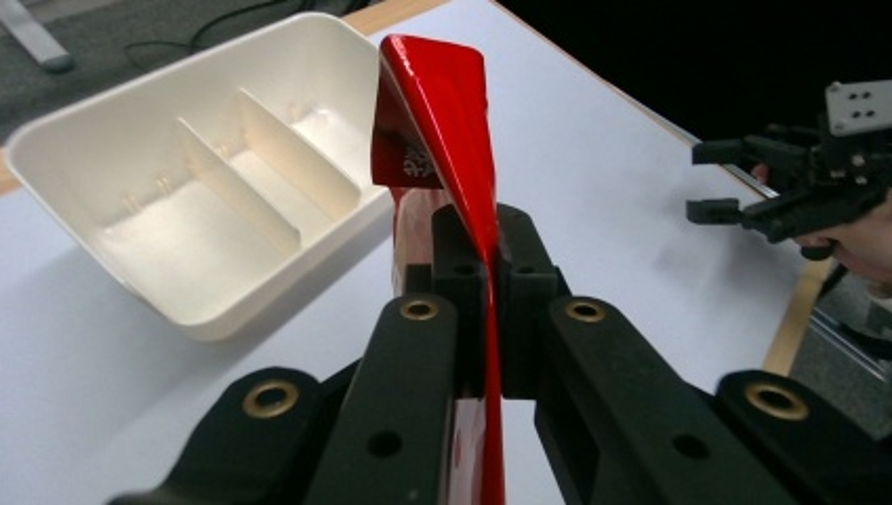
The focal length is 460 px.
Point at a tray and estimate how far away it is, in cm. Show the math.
Position in the image: (66, 171)
Edge pixels: (174, 63), (272, 302)
Apparent span = √((272 − 174)² + (302 − 63)²) = 258 px
Actual span ≈ 16.8 cm
Distance from the camera = focal length × actual span / apparent span = 460 × 16.8 / 258 = 30.0 cm
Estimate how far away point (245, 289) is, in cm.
32.3
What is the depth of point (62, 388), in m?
0.268
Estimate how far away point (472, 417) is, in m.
0.087
